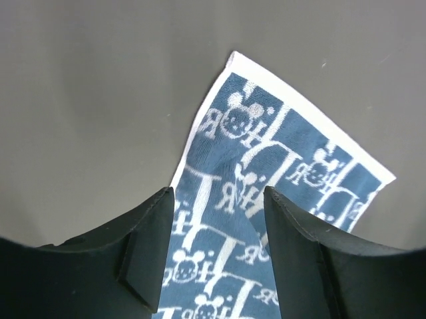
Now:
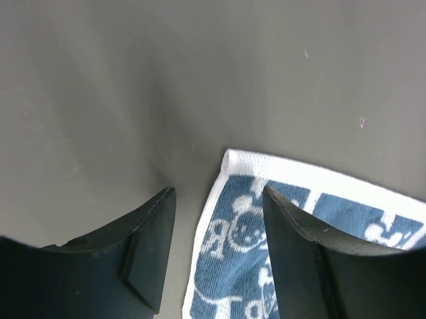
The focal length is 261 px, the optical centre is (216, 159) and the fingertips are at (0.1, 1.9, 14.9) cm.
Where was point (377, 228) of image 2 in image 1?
[322, 153]
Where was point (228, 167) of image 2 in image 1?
[232, 64]
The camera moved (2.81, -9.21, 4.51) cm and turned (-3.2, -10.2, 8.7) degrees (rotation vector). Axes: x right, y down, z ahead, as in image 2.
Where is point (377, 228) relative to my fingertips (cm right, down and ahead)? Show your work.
Match in image 1: (322, 153)
Lens distortion: small
Corrected for the turn = (322, 153) rotated by (3.2, 10.2, -8.7) degrees = (378, 116)
Shift in y = 116 − 228 = -112 px
Pixels from centre = 116 − 159 = -43 px
Depth = (focal length × move down − pixels from centre × move ahead) ÷ shift = (261 × (-9.21) − (-43) × 4.51) ÷ (-112) = (-2403.81 − (-193.93)) ÷ (-112) = -2209.88 ÷ (-112) = 19.7 cm
Right of the camera ≈ 12.3 cm
Down from the camera ≈ 5.3 cm
From the fingertips = (right, down, depth) − fingertips = (12.3, 5.3, 19.7) − (0.1, 1.9, 14.9) = (12.2, 3.4, 4.8) cm
Between the fingers? no
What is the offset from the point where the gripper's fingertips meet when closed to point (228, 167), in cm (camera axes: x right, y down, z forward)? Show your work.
Match in image 1: (232, 64)
Lens distortion: small
Corrected for the turn = (232, 64) rotated by (3.2, 10.2, -8.7) degrees = (264, 40)
Shift in y = 40 − 167 = -127 px
Pixels from centre = 40 − 159 = -119 px
Depth = (focal length × move down − pixels from centre × move ahead) ÷ shift = (261 × (-9.21) − (-119) × 4.51) ÷ (-127) = (-2403.81 − (-536.69)) ÷ (-127) = -1867.12 ÷ (-127) = 14.7 cm
Right of the camera = (x − centre x) × depth ÷ focal length = (228 − 216) × 14.7 ÷ 261 = 0.7 cm
Down from the camera = (y − centre y) × depth ÷ focal length = (167 − 159) × 14.7 ÷ 261 = 0.5 cm
From the fingertips = (right, down, depth) − fingertips = (0.7, 0.5, 14.7) − (0.1, 1.9, 14.9) = (0.6, -1.4, -0.2) cm
Between the fingers? maybe
